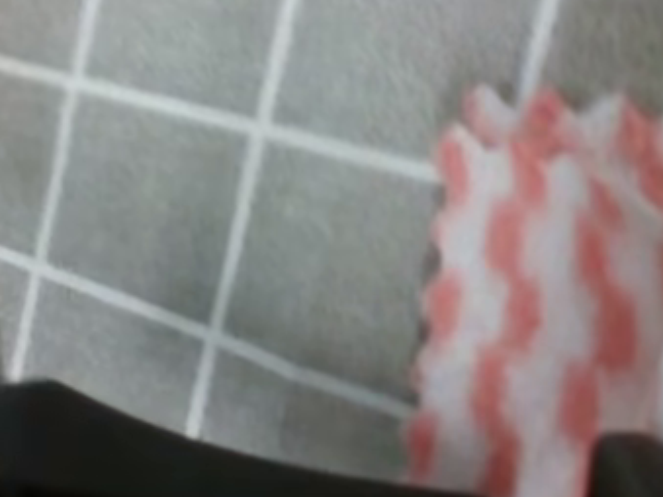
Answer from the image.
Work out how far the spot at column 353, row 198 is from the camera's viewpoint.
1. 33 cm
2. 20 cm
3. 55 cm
2. 20 cm
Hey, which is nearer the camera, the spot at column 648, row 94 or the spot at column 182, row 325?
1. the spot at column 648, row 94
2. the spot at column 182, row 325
1. the spot at column 648, row 94
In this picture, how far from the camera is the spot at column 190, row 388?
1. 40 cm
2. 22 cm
2. 22 cm
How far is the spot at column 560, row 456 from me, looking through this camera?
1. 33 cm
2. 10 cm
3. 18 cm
3. 18 cm
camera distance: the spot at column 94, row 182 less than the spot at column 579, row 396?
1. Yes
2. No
2. No
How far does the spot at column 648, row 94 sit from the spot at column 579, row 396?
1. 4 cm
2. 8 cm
1. 4 cm
